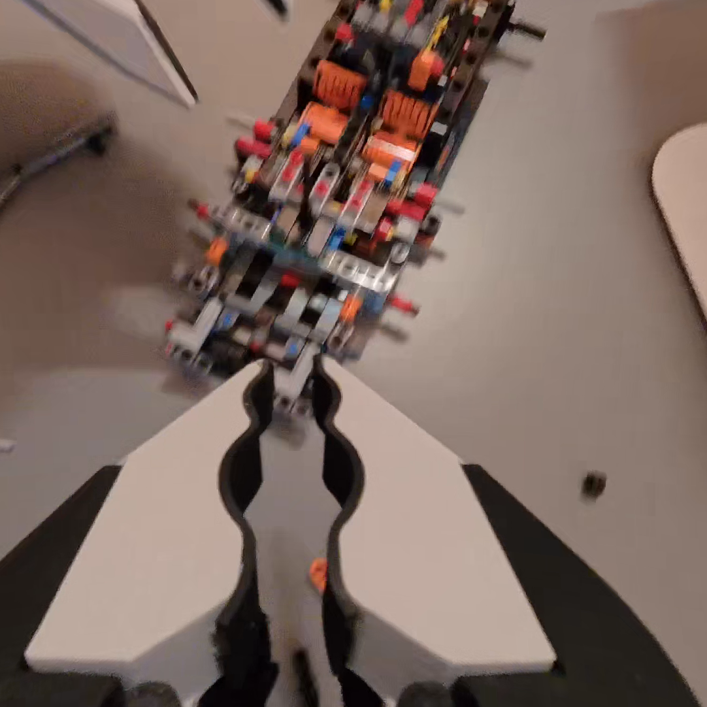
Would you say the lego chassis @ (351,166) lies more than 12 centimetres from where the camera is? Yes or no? Yes.
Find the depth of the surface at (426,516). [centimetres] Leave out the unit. 8.4
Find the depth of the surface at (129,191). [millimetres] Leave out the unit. 266
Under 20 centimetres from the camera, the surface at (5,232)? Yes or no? No.
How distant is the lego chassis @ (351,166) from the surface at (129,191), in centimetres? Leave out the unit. 11.3
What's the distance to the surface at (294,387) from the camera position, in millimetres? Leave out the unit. 223
